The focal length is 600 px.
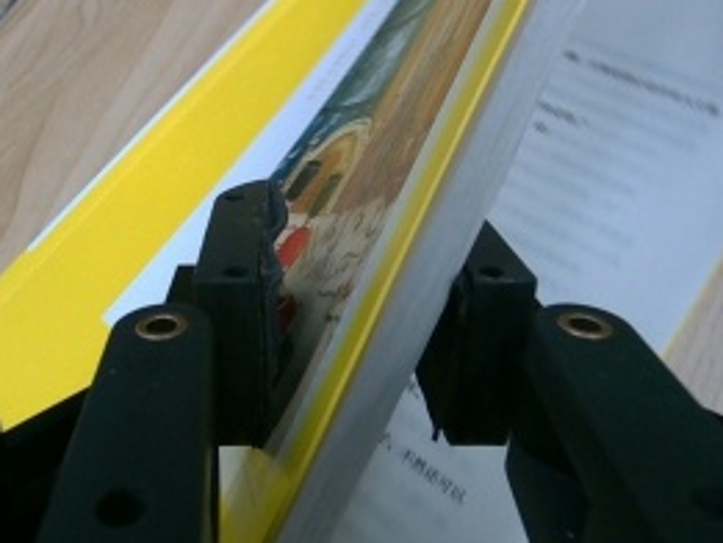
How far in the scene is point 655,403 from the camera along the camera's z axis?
0.065m

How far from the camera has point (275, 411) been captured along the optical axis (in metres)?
0.088

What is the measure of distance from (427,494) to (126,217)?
0.114m

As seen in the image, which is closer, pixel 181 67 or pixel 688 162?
pixel 688 162

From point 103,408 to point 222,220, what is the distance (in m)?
0.043

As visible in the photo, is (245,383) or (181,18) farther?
(181,18)

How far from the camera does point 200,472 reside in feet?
0.176

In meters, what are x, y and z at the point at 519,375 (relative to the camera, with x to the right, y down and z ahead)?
(0.020, 0.013, 0.081)

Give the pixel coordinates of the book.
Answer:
(403, 98)

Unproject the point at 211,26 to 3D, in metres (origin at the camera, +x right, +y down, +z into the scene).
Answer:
(-0.054, -0.088, 0.208)

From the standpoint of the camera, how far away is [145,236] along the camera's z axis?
0.171 meters

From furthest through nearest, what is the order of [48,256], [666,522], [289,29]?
[289,29] → [48,256] → [666,522]

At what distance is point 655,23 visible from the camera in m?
0.188

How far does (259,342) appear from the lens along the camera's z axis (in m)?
0.081

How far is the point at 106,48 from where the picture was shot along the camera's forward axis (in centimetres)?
20.9

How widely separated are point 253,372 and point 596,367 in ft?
0.139

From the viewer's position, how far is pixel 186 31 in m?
0.208

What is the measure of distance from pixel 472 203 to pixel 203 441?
46mm
